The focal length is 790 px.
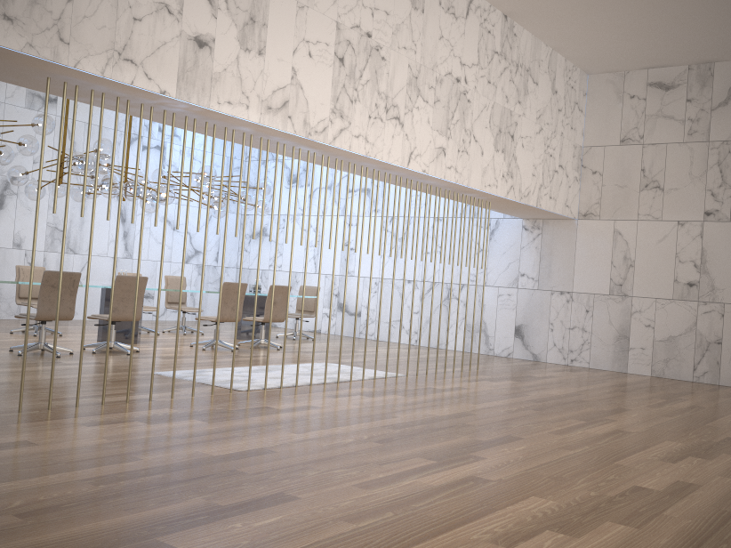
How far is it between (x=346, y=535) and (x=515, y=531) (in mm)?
854

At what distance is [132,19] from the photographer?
5.91 m

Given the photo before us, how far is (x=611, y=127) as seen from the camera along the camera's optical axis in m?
13.4

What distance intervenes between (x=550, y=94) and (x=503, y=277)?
349 cm

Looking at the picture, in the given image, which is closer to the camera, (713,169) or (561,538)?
(561,538)

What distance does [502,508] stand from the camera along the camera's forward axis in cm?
422

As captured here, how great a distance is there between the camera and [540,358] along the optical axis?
45.6 feet

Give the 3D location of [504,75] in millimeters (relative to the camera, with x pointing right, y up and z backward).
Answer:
(1945, 2783, -11094)

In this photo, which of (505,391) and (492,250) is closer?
(505,391)

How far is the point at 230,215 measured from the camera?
18.0 metres

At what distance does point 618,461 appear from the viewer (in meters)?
5.75

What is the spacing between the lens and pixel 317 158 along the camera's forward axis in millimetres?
8957

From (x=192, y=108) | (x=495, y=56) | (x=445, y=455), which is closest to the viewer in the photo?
(x=445, y=455)

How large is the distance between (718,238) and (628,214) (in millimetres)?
1427

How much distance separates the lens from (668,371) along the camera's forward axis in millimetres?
12686

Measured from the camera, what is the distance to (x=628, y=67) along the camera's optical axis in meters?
13.1

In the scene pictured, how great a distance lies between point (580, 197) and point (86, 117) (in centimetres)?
917

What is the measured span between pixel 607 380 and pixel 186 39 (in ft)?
26.3

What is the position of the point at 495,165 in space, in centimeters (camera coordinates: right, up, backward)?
(181, 150, -1102)

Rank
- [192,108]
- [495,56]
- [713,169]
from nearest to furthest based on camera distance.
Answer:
[192,108] → [495,56] → [713,169]

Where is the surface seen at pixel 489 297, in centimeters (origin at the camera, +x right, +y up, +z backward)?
(226, -43, -1452)

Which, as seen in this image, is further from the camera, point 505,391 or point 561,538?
point 505,391

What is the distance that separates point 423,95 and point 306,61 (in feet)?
7.17
